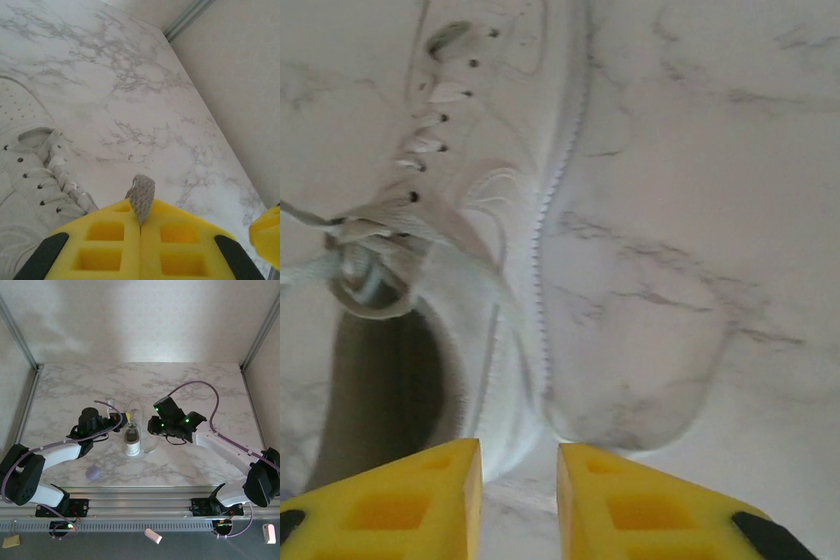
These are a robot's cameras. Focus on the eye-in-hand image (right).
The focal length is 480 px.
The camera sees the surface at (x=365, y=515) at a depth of 3 inches.
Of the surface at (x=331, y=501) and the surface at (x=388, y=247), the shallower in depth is the surface at (x=331, y=501).
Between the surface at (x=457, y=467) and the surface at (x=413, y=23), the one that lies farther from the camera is the surface at (x=413, y=23).
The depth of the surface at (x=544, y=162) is 8 inches.
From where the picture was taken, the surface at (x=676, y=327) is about 9 inches away.
